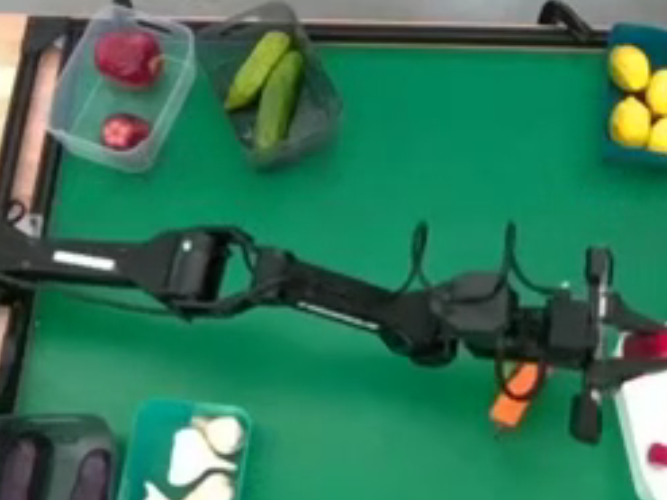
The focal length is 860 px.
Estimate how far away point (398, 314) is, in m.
0.863
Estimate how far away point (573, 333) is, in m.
0.764
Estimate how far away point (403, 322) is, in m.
0.861
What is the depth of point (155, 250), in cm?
85.7
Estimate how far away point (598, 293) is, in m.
0.839
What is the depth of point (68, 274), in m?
0.881
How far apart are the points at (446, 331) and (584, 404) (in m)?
0.145
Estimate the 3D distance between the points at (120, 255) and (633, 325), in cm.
50.8
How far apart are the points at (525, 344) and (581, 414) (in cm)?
8.4
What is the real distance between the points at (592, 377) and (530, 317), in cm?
7.9
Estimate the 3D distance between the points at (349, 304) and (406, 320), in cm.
6.3
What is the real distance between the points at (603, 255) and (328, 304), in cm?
26.8
